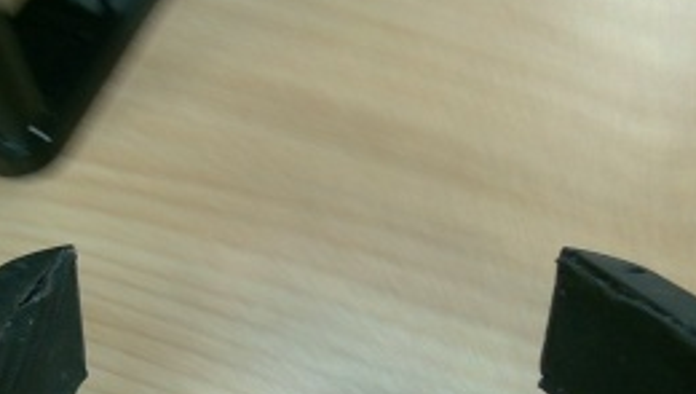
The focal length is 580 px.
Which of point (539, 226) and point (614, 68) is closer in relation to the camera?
point (539, 226)

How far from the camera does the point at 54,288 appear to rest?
0.260ft

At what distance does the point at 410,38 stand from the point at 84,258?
0.414ft

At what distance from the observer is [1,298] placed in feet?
0.227

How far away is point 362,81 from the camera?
189 mm

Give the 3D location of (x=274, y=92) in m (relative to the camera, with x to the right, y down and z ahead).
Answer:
(-0.023, -0.032, 0.183)

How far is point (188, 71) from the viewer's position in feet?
0.600

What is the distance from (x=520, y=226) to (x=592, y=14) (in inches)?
3.76

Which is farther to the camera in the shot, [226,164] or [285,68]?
[285,68]

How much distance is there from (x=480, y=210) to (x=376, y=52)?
0.213 ft

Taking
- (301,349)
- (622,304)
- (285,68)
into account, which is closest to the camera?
(622,304)

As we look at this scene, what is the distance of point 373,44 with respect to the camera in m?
0.199

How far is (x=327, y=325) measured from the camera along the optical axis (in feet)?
0.469

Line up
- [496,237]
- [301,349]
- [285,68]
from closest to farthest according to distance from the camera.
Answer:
[301,349]
[496,237]
[285,68]

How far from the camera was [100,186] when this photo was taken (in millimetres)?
156

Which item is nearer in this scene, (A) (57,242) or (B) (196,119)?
(A) (57,242)

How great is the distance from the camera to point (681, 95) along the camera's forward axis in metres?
0.202

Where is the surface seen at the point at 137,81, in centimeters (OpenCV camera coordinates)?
(-6.6, -3.6, 17.8)

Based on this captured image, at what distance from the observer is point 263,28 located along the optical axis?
7.77 inches

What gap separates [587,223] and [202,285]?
0.347 ft

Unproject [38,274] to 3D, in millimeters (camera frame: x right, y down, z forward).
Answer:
(-44, 11, 77)

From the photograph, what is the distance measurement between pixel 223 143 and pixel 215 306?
0.052 meters
